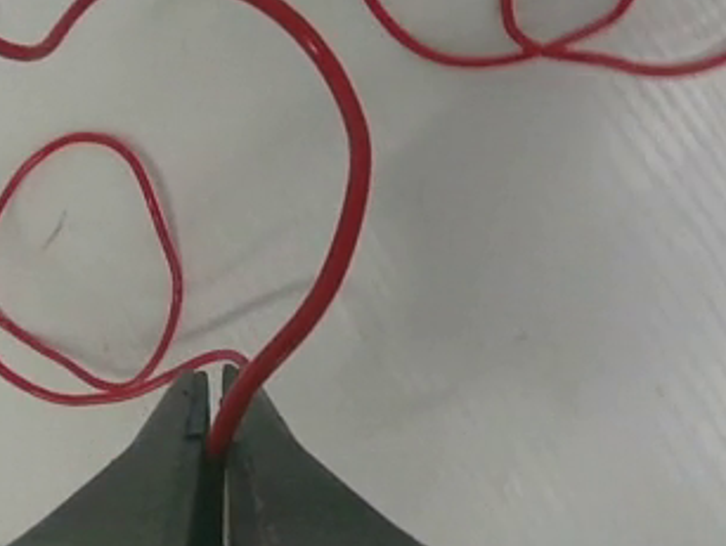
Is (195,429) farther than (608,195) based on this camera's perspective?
No

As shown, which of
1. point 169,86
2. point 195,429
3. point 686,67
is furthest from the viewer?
point 169,86

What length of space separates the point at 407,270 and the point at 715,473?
89 millimetres

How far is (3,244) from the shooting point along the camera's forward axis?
0.879ft

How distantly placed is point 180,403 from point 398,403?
0.434 ft

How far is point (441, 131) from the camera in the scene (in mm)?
236

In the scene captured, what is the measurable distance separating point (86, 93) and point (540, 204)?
0.415 feet

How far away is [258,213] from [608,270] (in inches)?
3.53

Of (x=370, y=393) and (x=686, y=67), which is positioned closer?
(x=686, y=67)

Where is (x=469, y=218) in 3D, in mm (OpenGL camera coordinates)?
(26, 14, -239)

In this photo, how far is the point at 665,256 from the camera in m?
0.231

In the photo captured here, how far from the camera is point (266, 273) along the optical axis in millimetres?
252

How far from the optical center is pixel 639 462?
0.795ft

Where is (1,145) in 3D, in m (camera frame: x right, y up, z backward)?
(-0.107, 0.038, -0.261)

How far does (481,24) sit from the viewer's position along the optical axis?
0.229 metres

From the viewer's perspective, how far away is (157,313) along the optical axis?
262 millimetres

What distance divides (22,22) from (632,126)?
0.166 m

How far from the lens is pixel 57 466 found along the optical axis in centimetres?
27.9

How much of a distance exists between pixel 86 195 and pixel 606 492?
162 millimetres

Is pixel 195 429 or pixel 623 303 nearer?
pixel 195 429

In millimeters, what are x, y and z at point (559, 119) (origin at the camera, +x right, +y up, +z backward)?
(46, 37, -230)

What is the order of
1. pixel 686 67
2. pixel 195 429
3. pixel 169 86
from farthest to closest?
pixel 169 86 → pixel 686 67 → pixel 195 429

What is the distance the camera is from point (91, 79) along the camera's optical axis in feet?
0.826
